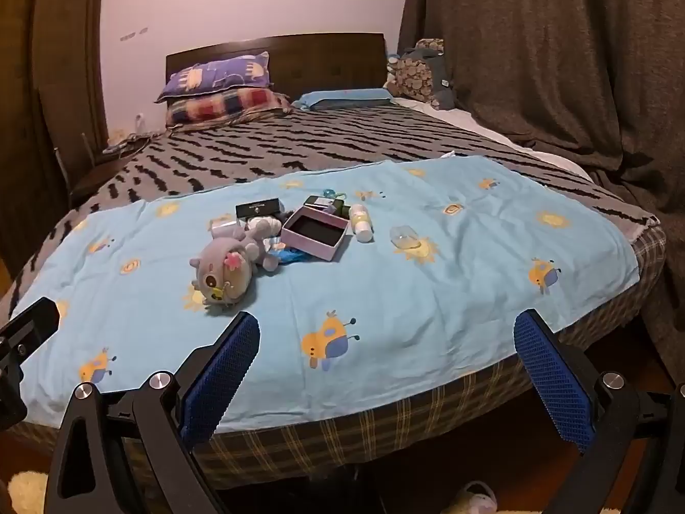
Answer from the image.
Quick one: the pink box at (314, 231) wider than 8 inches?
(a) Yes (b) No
b

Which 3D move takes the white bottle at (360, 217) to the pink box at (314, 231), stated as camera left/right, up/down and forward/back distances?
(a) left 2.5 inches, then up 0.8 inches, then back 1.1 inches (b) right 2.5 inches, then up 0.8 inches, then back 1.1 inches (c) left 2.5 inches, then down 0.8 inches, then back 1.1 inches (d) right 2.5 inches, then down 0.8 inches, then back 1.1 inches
c

